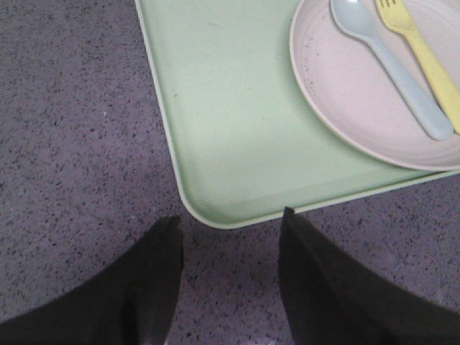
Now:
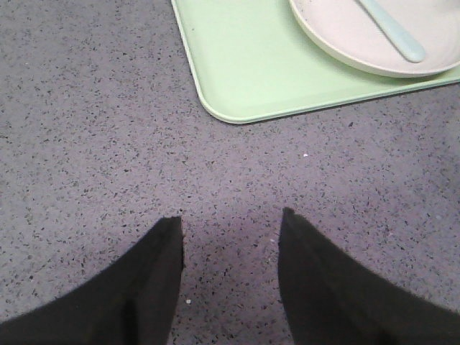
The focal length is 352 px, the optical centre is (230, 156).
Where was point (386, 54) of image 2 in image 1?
[404, 128]
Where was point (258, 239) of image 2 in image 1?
out of view
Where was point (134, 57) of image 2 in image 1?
[105, 136]
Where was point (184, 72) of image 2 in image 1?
[164, 155]
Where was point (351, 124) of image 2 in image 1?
[360, 222]
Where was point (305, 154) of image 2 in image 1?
hidden
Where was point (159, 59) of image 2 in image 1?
[134, 138]
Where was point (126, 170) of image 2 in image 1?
hidden
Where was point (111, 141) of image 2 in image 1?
[76, 256]
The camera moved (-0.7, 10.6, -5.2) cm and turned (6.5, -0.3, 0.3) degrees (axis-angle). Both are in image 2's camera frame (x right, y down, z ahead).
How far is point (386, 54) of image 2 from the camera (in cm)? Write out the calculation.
Match in image 1: (404, 128)
Lens distortion: small
Without the rotation = (404, 128) rotated by (-6.5, 0.3, -0.3) degrees = (406, 167)
Disparity in y = 167 − 54 = 113 px
Pixels from centre = 167 − 156 = 11 px
Depth = (focal length × move down − pixels from centre × move ahead) / disparity = (352 × 10.6 − 11 × (-5.2)) / 113 = (3731.2 − (-57.2)) / 113 = 3788.4 / 113 = 33.5 cm
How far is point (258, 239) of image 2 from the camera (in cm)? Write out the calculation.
Match in image 1: out of view, so can't triangulate
Depth ≈ 25.6 cm
